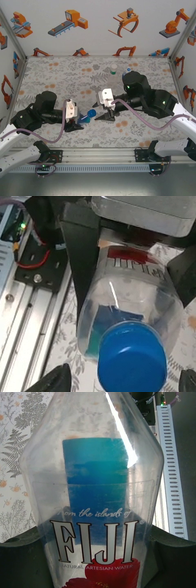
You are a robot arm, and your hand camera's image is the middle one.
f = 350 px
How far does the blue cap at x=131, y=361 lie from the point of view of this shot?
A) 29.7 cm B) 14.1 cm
B) 14.1 cm
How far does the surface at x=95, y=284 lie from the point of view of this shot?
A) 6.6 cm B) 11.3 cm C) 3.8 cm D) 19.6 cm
D) 19.6 cm
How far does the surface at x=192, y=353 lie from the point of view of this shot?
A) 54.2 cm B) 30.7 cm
A) 54.2 cm
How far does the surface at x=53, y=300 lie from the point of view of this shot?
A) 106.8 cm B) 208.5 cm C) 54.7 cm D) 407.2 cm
C) 54.7 cm
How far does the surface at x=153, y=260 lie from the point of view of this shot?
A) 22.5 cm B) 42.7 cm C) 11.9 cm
A) 22.5 cm
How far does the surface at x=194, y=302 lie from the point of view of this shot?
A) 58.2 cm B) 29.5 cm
A) 58.2 cm
